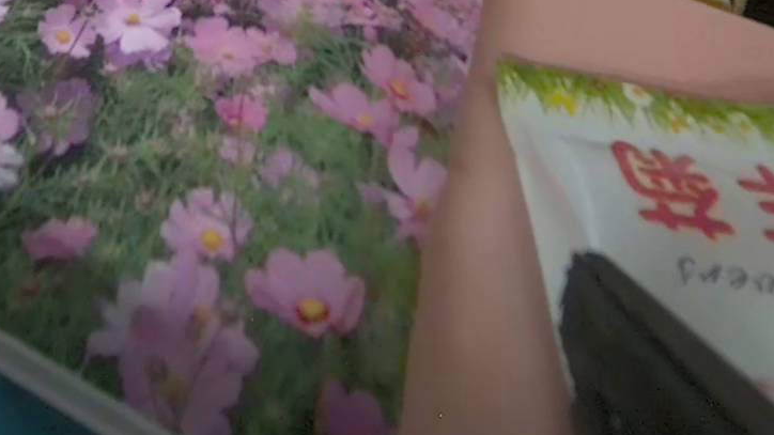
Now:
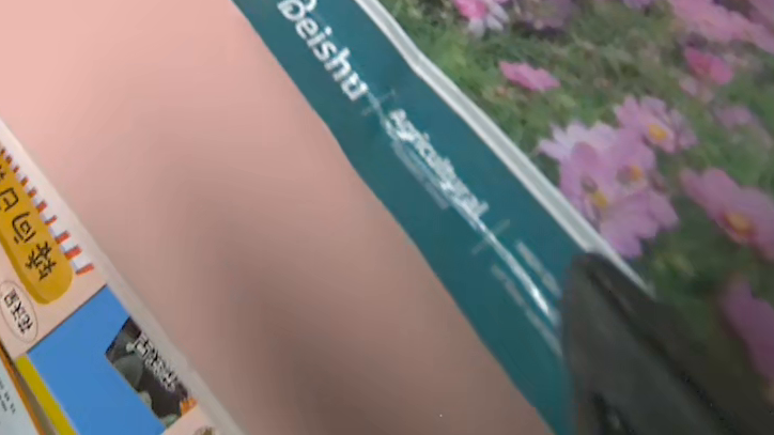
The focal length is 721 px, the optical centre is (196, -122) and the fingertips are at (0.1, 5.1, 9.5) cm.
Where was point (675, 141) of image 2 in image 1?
[232, 238]
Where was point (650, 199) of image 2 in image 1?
[225, 342]
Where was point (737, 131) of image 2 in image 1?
[284, 185]
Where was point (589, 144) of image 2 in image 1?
[147, 305]
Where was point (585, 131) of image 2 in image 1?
[139, 287]
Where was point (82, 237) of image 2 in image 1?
out of view
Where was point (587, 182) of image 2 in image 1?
[154, 366]
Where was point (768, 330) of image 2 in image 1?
[368, 425]
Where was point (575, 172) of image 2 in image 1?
[139, 360]
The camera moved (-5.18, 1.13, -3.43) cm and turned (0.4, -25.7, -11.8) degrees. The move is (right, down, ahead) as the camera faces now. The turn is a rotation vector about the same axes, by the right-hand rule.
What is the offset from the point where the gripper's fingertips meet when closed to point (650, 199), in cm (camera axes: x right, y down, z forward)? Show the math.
Same point in image 1: (225, 342)
Lens distortion: small
Corrected for the turn = (225, 342) rotated by (-0.4, 25.7, 11.8) degrees = (463, 425)
Disparity in y = 425 - 199 = 226 px
Pixels from centre = 425 - (-122) = 547 px
Depth = (focal length * move down - pixels from centre * move ahead) / disparity = (721 * 1.13 - 547 * (-3.43)) / 226 = (814.73 - (-1876.21)) / 226 = 2690.94 / 226 = 11.9 cm
Right of the camera ~ 7.5 cm
Down from the camera ~ 5.0 cm
From the fingertips = (right, down, depth) - fingertips = (7.5, 5.0, 11.9) - (0.1, 5.1, 9.5) = (7.4, -0.1, 2.4) cm
Between the fingers? no
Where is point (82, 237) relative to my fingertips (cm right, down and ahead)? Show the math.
Same point in image 1: out of view, so can't triangulate
Depth ~ 13.6 cm
Right of the camera ~ -2.1 cm
Down from the camera ~ 6.3 cm
From the fingertips = (right, down, depth) - fingertips = (-2.1, 6.3, 13.6) - (0.1, 5.1, 9.5) = (-2.2, 1.2, 4.1) cm
Between the fingers? no
